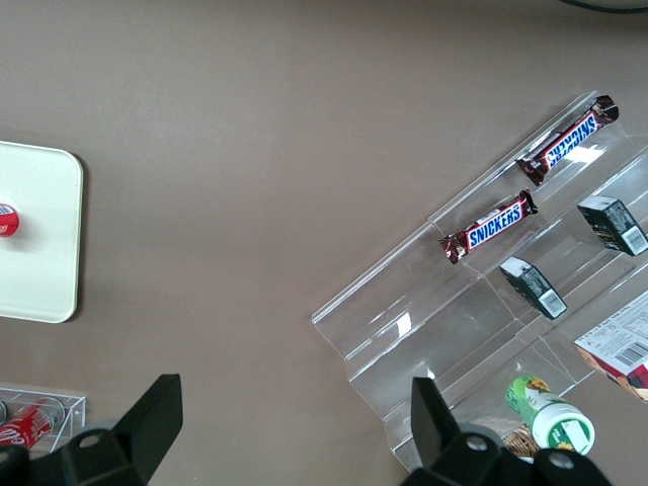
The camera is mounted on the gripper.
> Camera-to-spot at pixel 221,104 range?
58.1 cm, roughly.
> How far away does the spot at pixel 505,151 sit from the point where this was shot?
The spot at pixel 505,151 sits about 58.5 cm away.
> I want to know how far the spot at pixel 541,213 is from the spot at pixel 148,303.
roughly 59.6 cm
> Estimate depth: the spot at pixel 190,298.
The camera is 61.8 cm from the spot at pixel 190,298.
